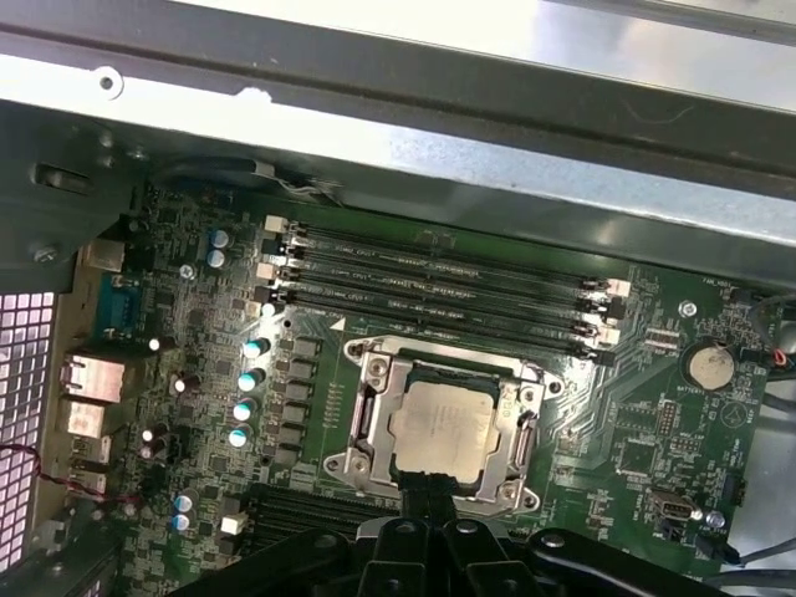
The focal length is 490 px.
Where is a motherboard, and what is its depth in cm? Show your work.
Location: (330, 348)
Edges: (120, 391), (763, 391)
Span in pixels = 763 - 120 = 643 px
Real span ≈ 29.1 cm
Depth = focal length * real span / span in pixels = 490 * 29.1 / 643 = 22.2 cm
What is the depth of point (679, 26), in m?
0.243
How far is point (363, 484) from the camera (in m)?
0.234
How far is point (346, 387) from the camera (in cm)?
23.2
